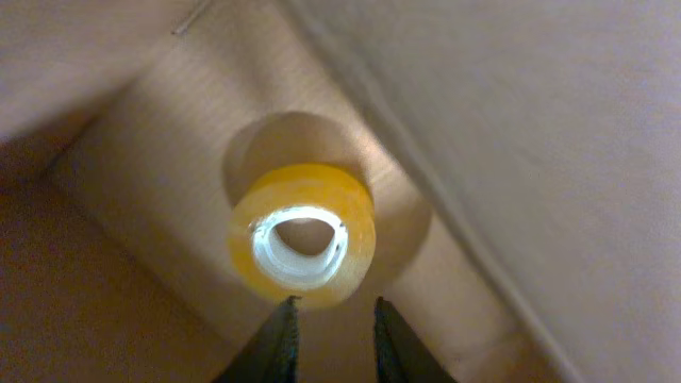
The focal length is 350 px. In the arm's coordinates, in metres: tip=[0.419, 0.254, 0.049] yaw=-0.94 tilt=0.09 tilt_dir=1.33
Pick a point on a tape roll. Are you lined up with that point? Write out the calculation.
Tape roll: at (309, 190)
Going straight down, the gripper lands at: (343, 251)
Gap right in the image ≈ -0.012 m
Gap up in the image ≈ 0.024 m
Image right, in the arm's axes = (cos(yaw), sin(yaw)) = (cos(-0.94), sin(-0.94)) = (0.590, -0.808)
Image up, in the arm's axes = (-sin(yaw), cos(yaw)) = (0.808, 0.590)
Move = gap right × image right + gap up × image up = -0.012 × (0.590, -0.808) + 0.024 × (0.808, 0.590) = (0.012, 0.024) m
New position = tip + move = (0.419, 0.254) + (0.012, 0.024) = (0.431, 0.278) m
Length of the move = √(0.012² + 0.024²) = 0.027 m
Lined up (within 0.02 m)? 0.027 ≥ 0.02, so no
